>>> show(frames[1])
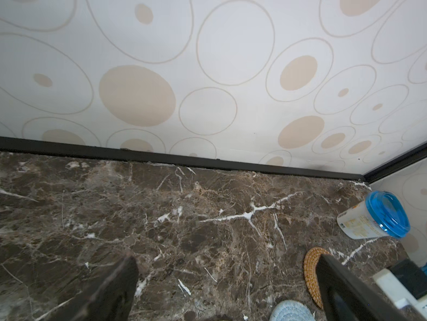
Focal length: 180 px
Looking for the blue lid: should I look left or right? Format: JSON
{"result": "right"}
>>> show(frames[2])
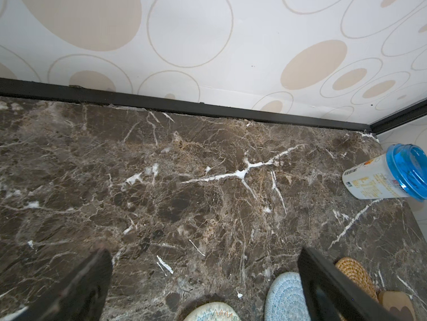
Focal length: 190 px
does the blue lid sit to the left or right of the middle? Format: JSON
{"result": "right"}
